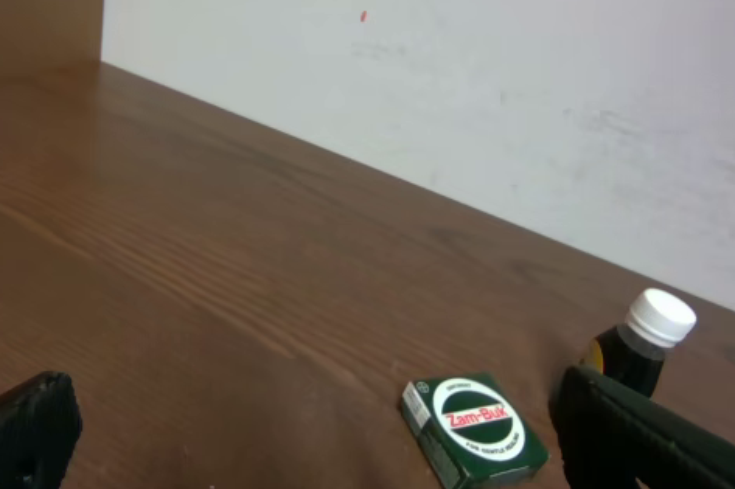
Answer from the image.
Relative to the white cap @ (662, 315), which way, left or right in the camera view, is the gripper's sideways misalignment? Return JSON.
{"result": "left"}
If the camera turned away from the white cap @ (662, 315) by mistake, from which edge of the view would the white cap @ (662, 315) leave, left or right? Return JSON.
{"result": "right"}
